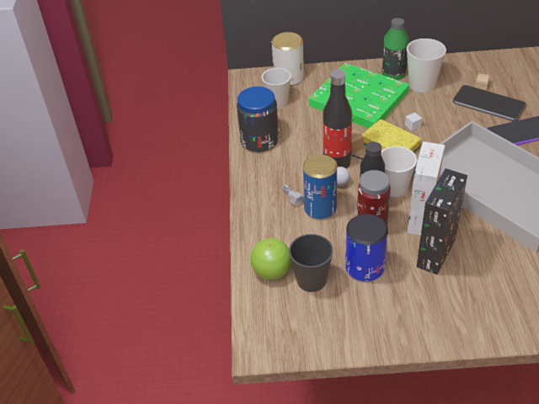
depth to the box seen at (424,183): 4.3ft
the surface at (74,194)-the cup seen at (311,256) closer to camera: the cup seen at (311,256)
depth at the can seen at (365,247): 4.1ft
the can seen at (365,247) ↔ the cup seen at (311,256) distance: 0.4ft
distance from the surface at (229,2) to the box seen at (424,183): 2.8ft
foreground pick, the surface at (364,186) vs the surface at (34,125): the surface at (364,186)
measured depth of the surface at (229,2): 6.2ft
